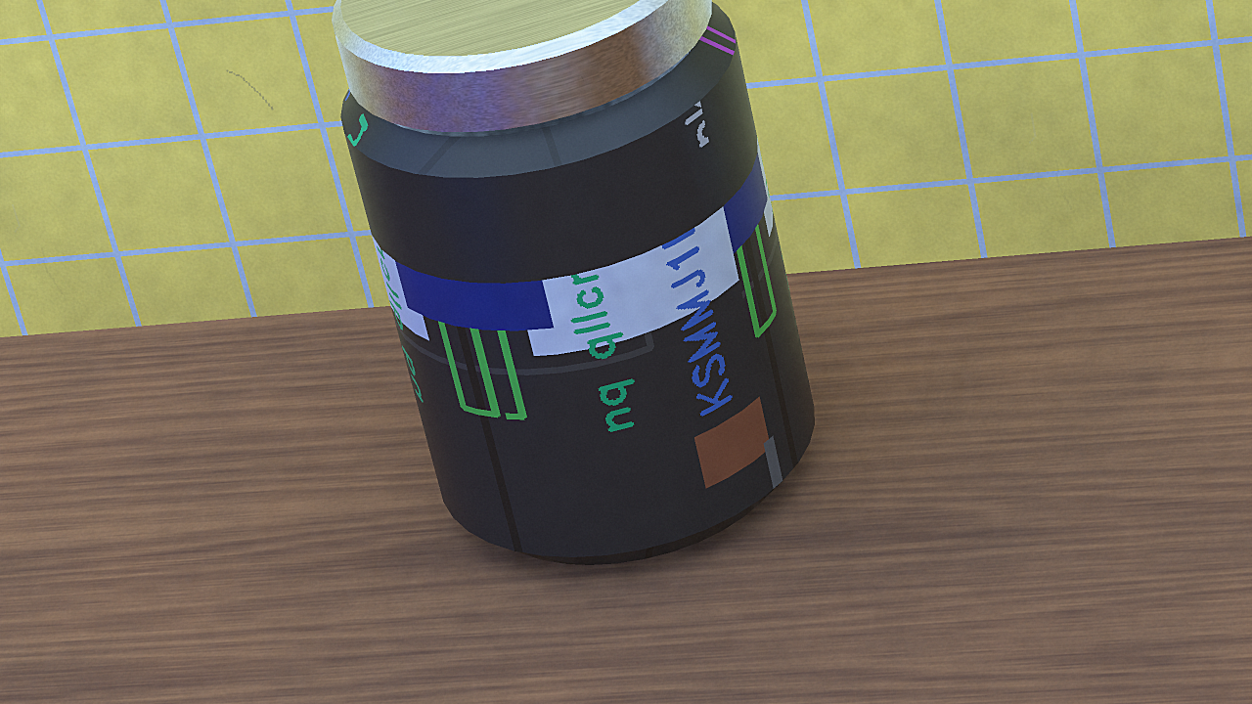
1. Looking at this photo, what's the depth of the jar near 578,265 in inches? Leave out the unit.
27.2
2. i need the depth for the spot at 580,285
[inches] Leave out the unit.
27.2
3. How much distance separates the camera from the spot at 395,122 in inches? Leave out the unit.
27.1
4. Is it the case that the spot at 373,297 lies farther from the camera than the spot at 453,427?
Yes
5. distance the spot at 580,285 and the spot at 373,297
[inches] Leave out the unit.
11.7
6. Let me know the depth of the spot at 790,397. [inches] Leave out the unit.
28.7
7. depth of the spot at 594,310
[inches] Leave out the unit.
27.3
8. Depth estimate for the spot at 992,272, please. [inches] Leave out the unit.
30.9
